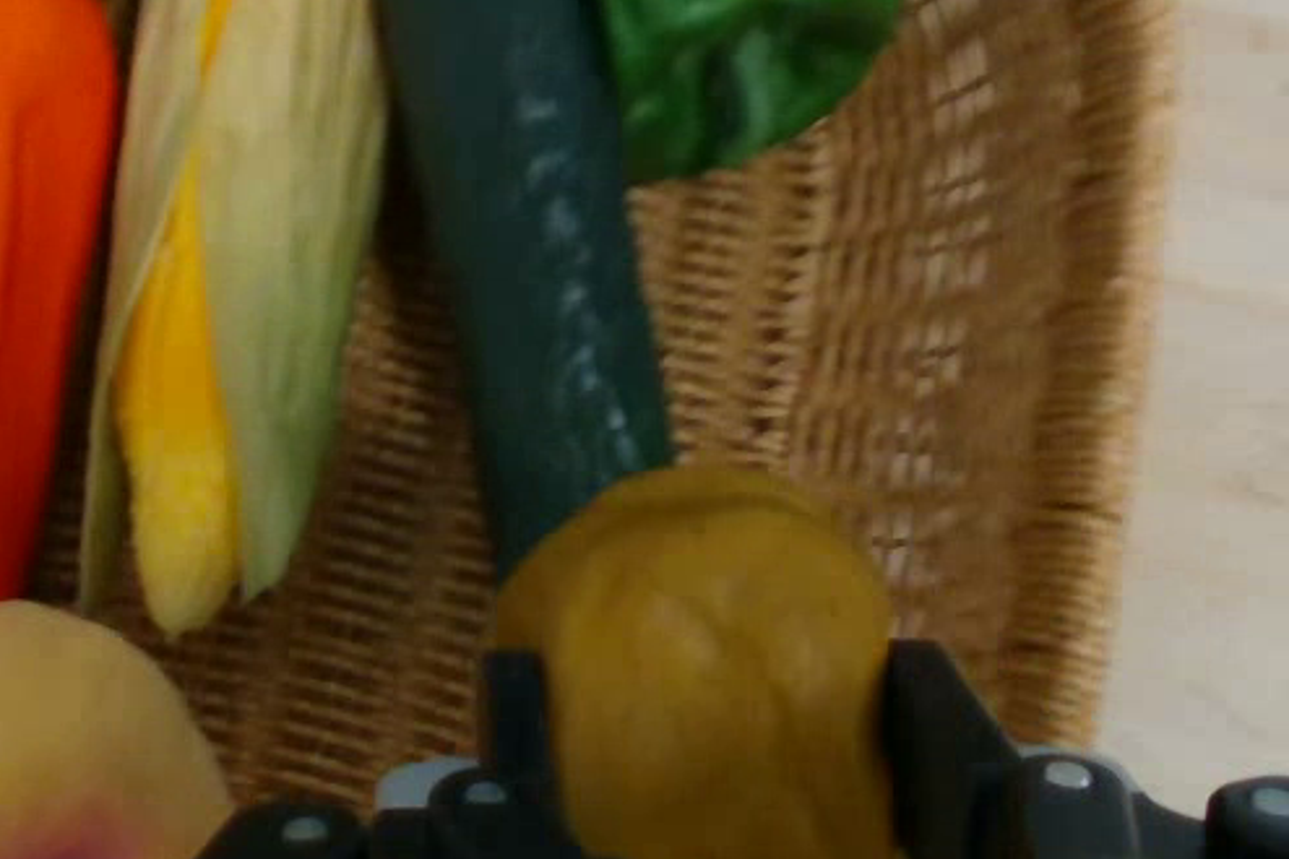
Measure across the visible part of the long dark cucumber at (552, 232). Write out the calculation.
Actual size ≈ 3.7 cm
Edge pixels: (437, 256), (626, 218)
Size in pixels = √((626 − 437)² + (256 − 218)²) = 193 px
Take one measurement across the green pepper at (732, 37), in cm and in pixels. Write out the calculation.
Actual size ≈ 5.8 cm
Edge pixels: (611, 57), (896, 12)
Size in pixels = √((896 − 611)² + (57 − 12)²) = 289 px
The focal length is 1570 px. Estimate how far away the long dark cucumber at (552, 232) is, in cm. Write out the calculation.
Depth = focal length × actual size ÷ size in pixels = 1570 × 3.7 ÷ 193 = 30.1 cm
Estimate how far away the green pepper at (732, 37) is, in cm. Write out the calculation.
Depth = focal length × actual size ÷ size in pixels = 1570 × 5.8 ÷ 289 = 31.5 cm
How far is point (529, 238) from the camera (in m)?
0.300
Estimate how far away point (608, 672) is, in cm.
18.2
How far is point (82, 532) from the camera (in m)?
0.333
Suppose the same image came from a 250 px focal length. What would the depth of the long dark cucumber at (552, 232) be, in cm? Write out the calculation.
Depth = focal length × actual size ÷ size in pixels = 250 × 3.7 ÷ 193 = 4.8 cm
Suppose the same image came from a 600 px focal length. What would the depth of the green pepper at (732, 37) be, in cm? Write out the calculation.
Depth = focal length × actual size ÷ size in pixels = 600 × 5.8 ÷ 289 = 12.0 cm
